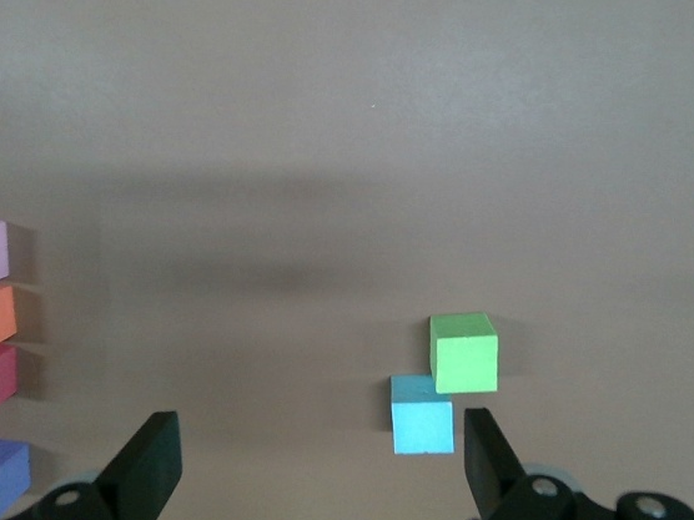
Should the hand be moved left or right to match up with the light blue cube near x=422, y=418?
Right
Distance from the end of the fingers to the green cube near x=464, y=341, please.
Roughly 12.9 inches
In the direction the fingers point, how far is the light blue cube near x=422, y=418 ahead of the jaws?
Roughly 12.2 inches
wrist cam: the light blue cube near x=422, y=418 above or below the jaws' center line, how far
Down: 6.3 inches
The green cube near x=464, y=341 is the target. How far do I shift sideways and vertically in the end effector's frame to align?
Right: 4.7 inches, down: 2.9 inches
